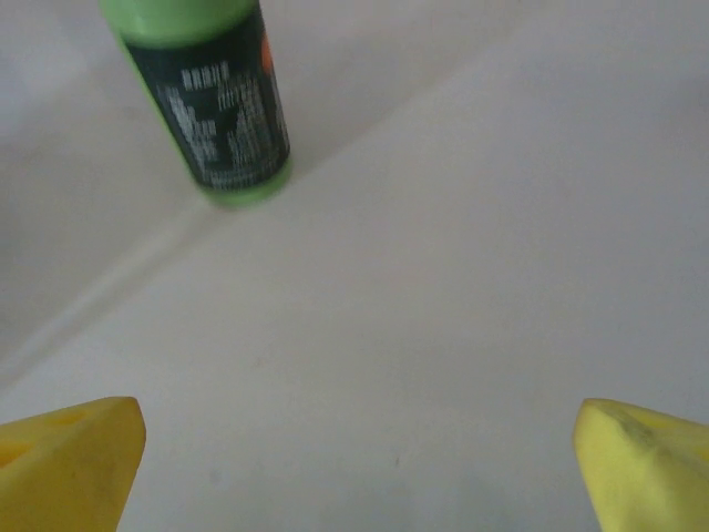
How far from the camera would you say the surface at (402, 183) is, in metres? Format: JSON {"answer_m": 0.204}
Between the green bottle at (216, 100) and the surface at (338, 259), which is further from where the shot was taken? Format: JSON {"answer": "surface at (338, 259)"}
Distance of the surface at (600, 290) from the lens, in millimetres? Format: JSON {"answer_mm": 174}
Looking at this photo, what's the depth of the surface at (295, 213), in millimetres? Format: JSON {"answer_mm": 197}
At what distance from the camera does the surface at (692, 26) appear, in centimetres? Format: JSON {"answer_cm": 25.9}
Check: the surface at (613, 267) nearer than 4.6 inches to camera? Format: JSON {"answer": false}
